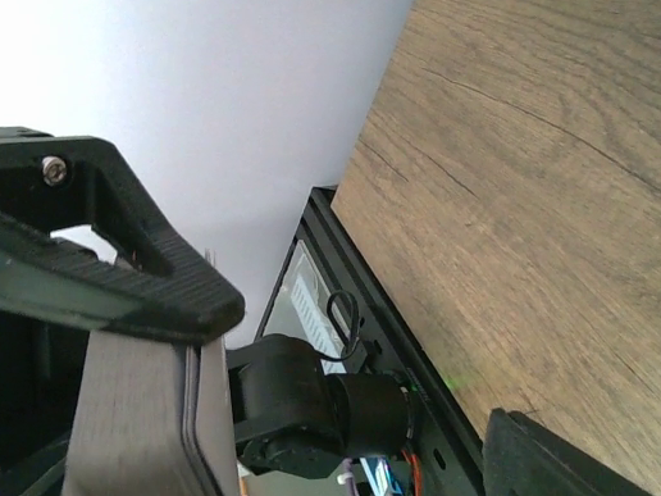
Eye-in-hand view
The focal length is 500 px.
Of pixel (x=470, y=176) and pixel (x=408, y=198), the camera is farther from pixel (x=408, y=198).
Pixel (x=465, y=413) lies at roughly 13.6 inches from the camera.
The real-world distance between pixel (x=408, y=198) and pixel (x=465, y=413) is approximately 7.2 inches.
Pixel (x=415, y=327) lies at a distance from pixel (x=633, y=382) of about 6.9 inches.
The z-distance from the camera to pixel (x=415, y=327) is 16.0 inches.
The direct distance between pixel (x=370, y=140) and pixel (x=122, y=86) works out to 10.0 inches.
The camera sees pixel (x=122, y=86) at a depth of 19.2 inches.
